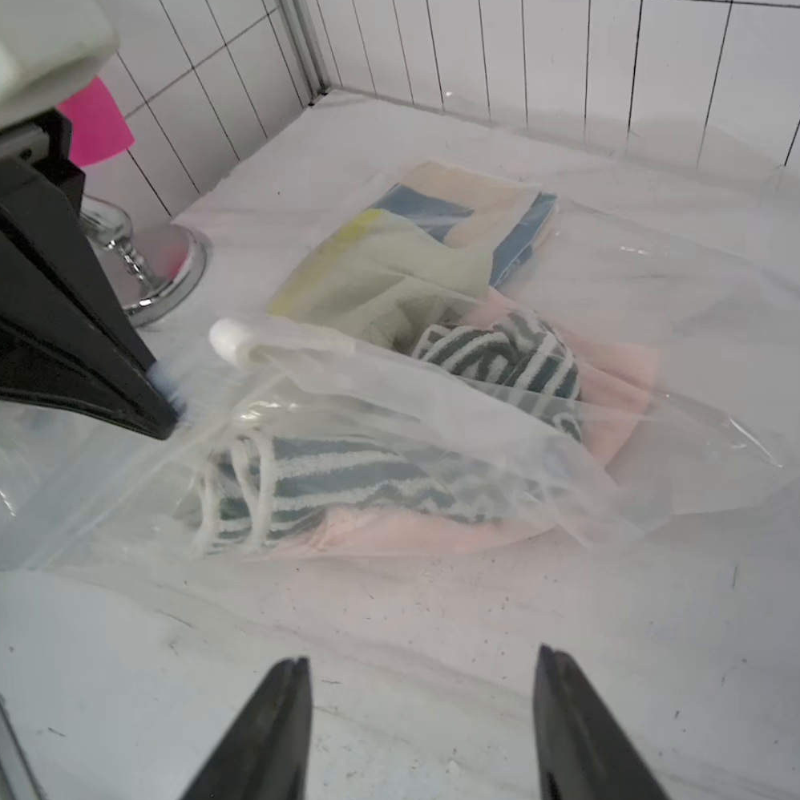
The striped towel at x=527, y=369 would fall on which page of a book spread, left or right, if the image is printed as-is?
right
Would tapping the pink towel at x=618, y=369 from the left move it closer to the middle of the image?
no
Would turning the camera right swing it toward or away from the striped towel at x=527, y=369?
toward
